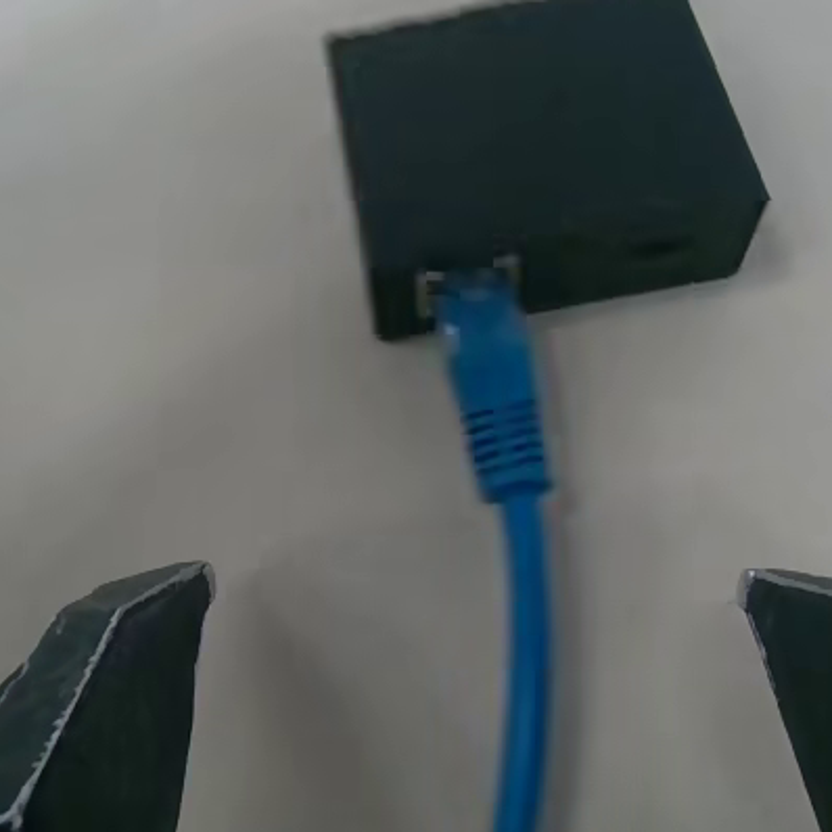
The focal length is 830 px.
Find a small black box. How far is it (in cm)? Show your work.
Location: (563, 134)
Opposite edges: (351, 189), (734, 117)
Apparent span = √((734 - 351)² + (189 - 117)²) = 390 px
Physical span ≈ 5.5 cm
Distance = focal length · physical span / apparent span = 830 · 5.5 / 390 = 11.7 cm
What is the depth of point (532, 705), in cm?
10.0
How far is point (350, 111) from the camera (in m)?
0.119
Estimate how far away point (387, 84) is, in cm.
12.0
